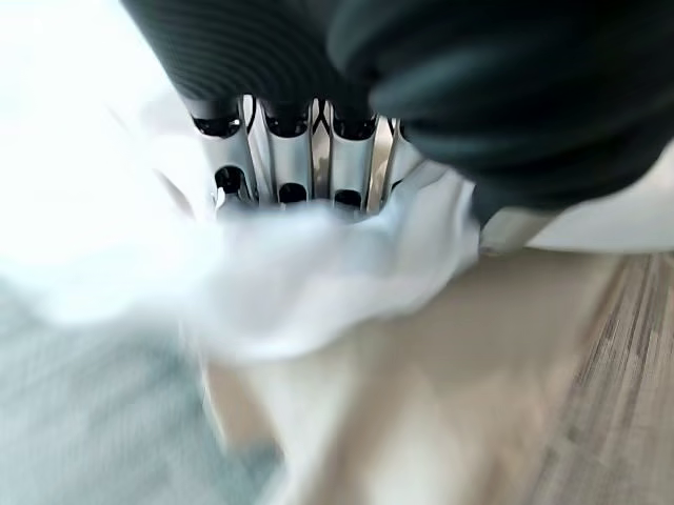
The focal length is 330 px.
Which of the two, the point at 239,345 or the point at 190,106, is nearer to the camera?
the point at 190,106

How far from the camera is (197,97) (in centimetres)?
8.7

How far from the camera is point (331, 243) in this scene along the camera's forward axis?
120 mm

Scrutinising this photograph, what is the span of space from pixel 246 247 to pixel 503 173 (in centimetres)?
9.0

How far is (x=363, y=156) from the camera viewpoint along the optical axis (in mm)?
116

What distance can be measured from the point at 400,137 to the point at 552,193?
47 millimetres

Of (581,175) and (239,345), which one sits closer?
(581,175)

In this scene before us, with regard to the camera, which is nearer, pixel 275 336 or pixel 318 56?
pixel 318 56

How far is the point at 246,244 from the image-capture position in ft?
0.406

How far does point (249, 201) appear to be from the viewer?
130 mm

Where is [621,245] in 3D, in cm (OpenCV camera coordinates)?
(12.8, -1.2, 15.2)

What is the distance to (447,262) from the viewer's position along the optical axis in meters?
0.118

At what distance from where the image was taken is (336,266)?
0.121m

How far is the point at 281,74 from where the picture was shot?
0.073 m

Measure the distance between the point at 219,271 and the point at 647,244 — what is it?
0.191 metres

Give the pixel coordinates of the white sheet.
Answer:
(317,285)

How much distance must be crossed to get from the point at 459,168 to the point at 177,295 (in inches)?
4.37

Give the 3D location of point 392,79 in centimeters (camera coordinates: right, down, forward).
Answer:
(0.9, -3.6, 6.1)
